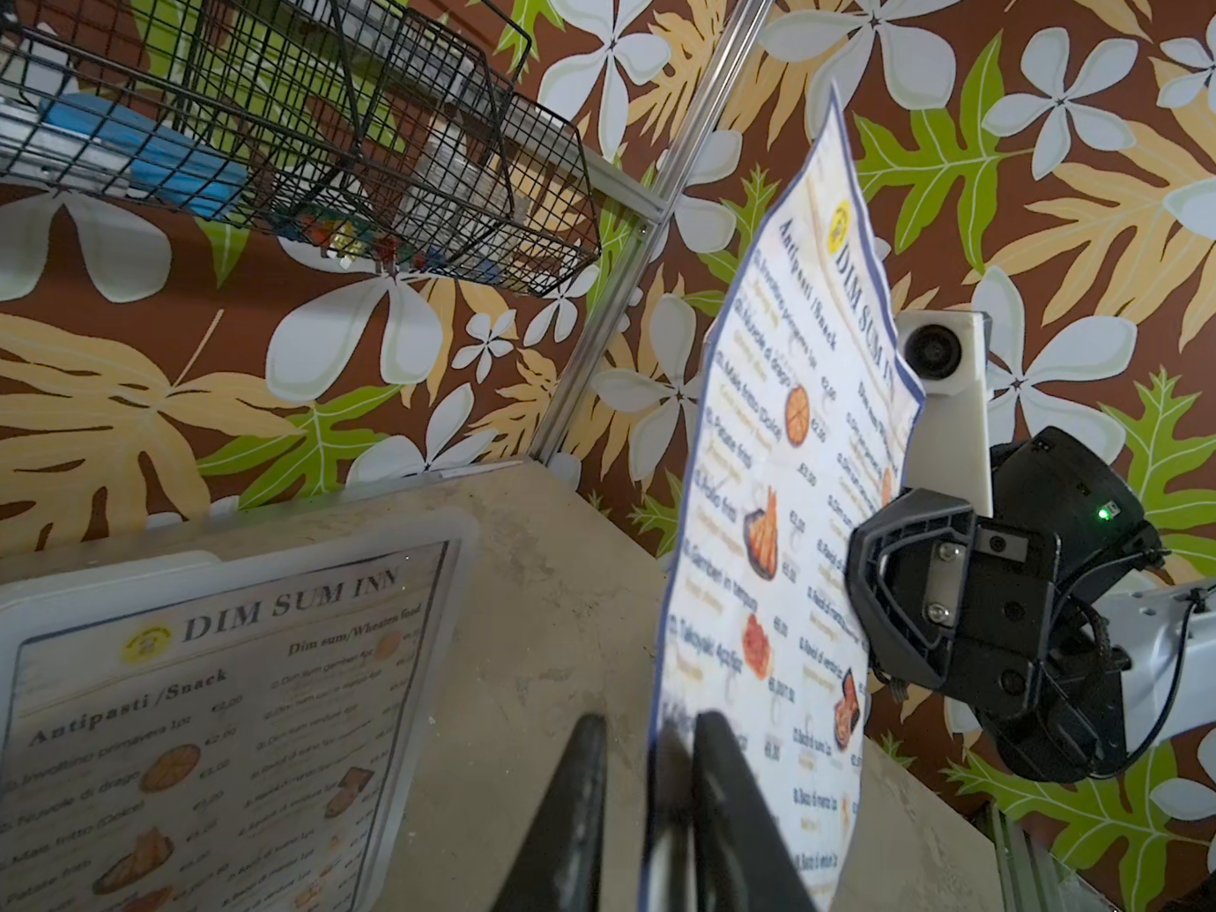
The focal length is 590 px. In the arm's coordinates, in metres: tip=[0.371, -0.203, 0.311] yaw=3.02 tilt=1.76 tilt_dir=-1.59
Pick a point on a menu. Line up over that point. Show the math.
Menu: pixel (199, 746)
Going straight down, the gripper lands at: (657, 739)
Gap right in the picture ≈ -0.103 m
Gap up in the picture ≈ 0.087 m
Picture right, in the arm's axes = (cos(yaw), sin(yaw)) = (cos(3.02), sin(3.02)) = (-0.993, 0.121)
Picture up, in the arm's axes = (-sin(yaw), cos(yaw)) = (-0.121, -0.993)
Move = gap right × picture right + gap up × picture up = -0.103 × (-0.993, 0.121) + 0.087 × (-0.121, -0.993) = (0.092, -0.099) m
New position = tip + move = (0.371, -0.203) + (0.092, -0.099) = (0.463, -0.302) m
Length of the move = √(0.092² + (-0.099)²) = 0.135 m
Lined up already (within 0.02 m)? 0.135 ≥ 0.02, so no
